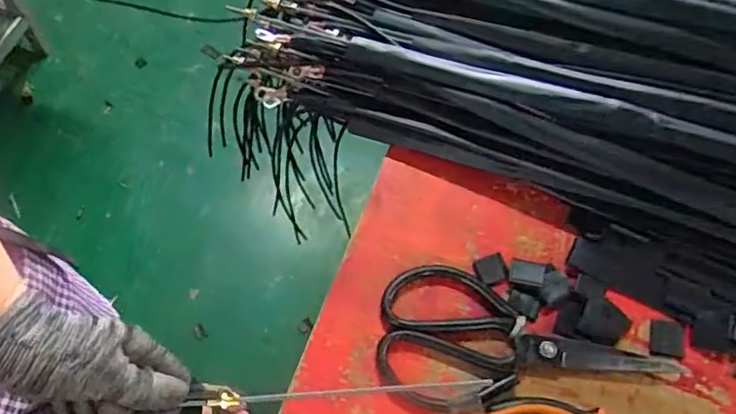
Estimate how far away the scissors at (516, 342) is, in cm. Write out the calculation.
Edge pixels: (420, 266), (676, 375)
Real span parallel to the image plane ≈ 21.8 cm
Span in the image = √((676 - 420)² + (375 - 266)²) = 278 px
Focal length ≈ 580 px
Distance = focal length · real span / span in the image = 580 · 21.8 / 278 = 45.5 cm
